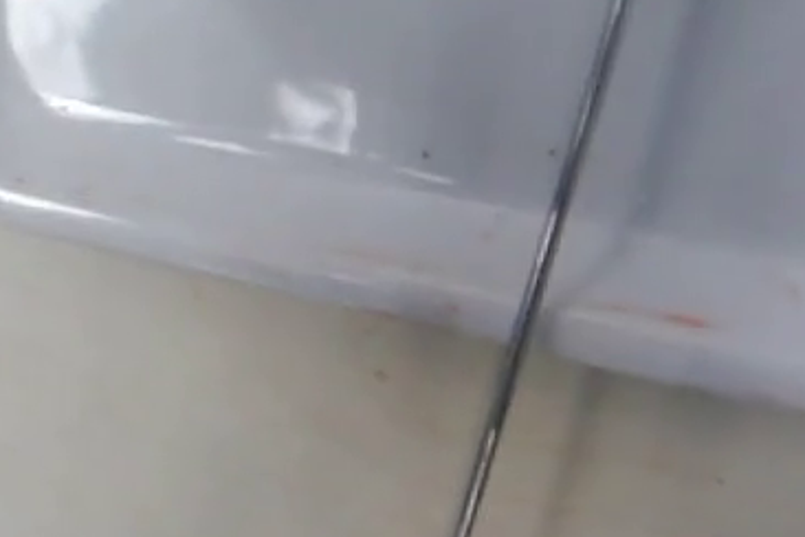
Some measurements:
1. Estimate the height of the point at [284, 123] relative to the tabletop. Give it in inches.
0.0 inches.
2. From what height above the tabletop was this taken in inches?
5.8 inches.
